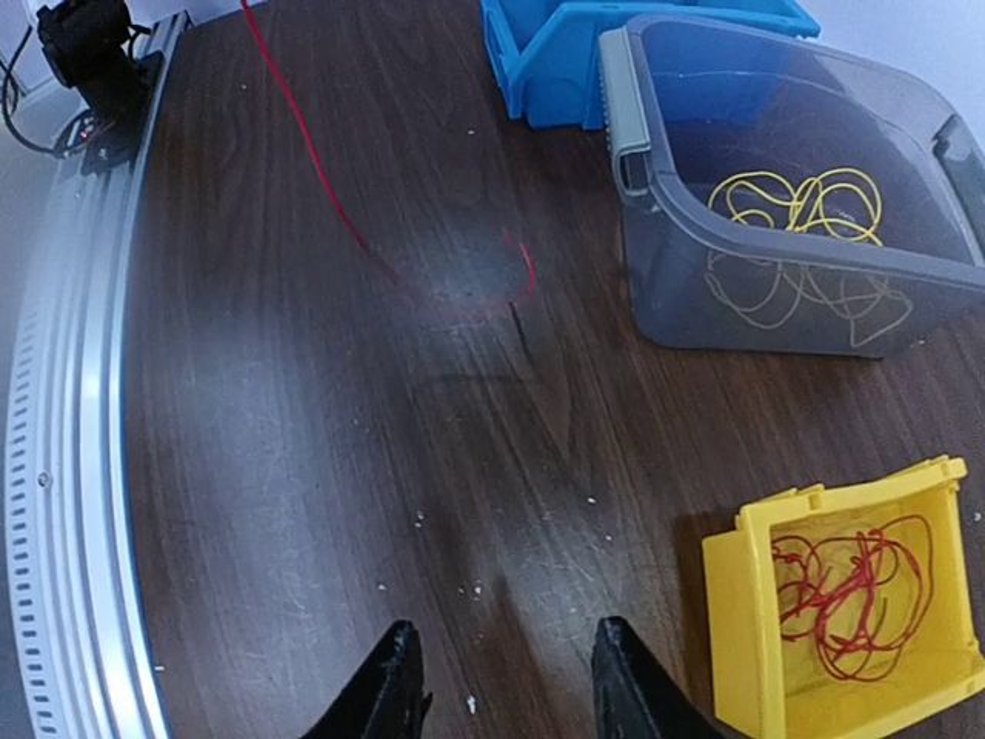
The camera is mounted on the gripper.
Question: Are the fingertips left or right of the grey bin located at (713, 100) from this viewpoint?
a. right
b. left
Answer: b.

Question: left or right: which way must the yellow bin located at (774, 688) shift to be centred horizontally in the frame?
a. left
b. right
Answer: a.

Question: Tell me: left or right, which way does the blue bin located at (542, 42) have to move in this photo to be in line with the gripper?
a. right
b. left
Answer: b.

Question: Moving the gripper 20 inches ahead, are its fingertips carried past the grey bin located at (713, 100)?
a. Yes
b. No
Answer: a.

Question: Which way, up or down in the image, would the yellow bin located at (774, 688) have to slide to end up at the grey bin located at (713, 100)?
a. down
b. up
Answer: b.

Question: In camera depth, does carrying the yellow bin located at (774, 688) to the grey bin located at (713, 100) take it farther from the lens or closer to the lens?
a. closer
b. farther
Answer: b.

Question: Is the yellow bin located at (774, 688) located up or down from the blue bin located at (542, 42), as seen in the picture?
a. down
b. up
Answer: a.

